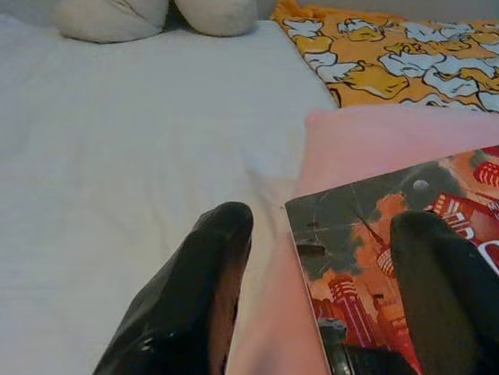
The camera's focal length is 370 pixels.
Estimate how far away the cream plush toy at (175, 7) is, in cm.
85.3
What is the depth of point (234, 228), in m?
0.09
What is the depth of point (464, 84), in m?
0.70
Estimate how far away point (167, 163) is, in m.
0.46
